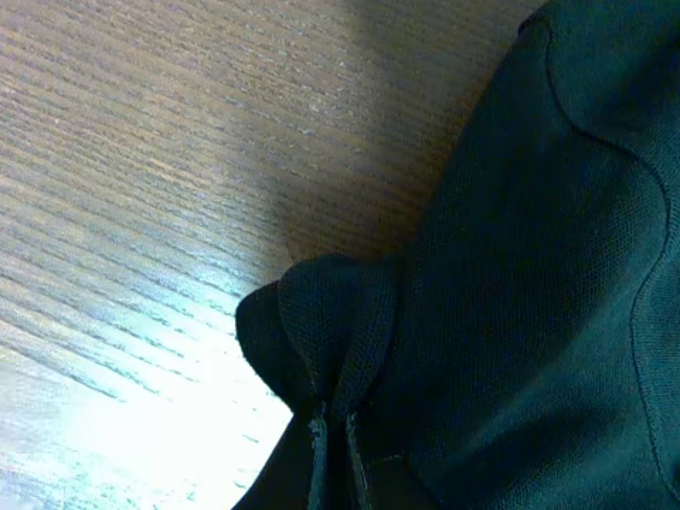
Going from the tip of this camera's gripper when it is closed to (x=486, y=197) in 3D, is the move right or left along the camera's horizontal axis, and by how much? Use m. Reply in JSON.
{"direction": "right", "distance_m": 0.046}

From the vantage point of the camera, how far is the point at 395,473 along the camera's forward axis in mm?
63

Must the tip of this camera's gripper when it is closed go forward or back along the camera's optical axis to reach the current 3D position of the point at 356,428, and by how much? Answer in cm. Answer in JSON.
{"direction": "back", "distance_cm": 1.8}

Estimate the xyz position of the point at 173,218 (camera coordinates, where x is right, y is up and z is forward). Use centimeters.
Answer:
(-5.5, 1.2, 15.2)

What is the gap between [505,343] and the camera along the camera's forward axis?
12.9 cm

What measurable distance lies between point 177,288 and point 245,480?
71 millimetres

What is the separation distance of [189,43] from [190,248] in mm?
67

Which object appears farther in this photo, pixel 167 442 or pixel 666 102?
pixel 167 442

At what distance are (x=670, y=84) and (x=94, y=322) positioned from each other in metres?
0.194

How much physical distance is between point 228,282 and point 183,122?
0.055 meters

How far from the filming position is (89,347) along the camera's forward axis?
15.2 cm

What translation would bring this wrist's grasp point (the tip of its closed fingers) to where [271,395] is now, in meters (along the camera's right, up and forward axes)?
(-0.022, -0.014, 0.062)

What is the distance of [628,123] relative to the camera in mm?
135

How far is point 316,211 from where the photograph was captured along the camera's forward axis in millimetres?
155

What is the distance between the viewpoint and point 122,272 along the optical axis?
0.496ft

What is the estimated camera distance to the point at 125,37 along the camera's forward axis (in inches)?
5.83

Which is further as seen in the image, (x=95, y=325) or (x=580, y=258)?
(x=95, y=325)

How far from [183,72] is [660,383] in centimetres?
19.3

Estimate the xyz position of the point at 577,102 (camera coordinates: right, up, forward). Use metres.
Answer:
(0.072, 0.047, 0.140)

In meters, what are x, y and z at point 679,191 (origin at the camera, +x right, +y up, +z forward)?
(0.097, 0.018, 0.132)

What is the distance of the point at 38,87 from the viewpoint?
147 millimetres

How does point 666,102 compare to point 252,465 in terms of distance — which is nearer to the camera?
point 666,102

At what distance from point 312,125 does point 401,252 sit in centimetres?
5.2

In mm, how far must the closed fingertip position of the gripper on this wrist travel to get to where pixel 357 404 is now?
10

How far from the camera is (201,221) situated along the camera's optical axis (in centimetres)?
15.3
